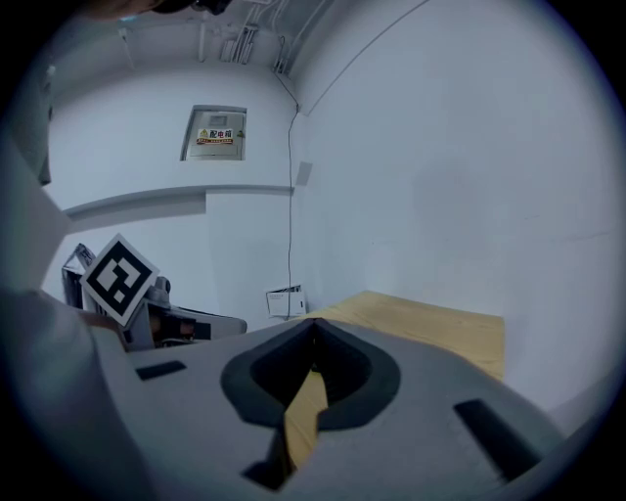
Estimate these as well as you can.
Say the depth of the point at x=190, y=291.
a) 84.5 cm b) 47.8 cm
a) 84.5 cm
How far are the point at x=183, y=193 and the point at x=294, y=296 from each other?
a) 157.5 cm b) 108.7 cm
b) 108.7 cm
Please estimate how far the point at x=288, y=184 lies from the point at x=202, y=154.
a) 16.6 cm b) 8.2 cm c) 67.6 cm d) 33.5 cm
c) 67.6 cm
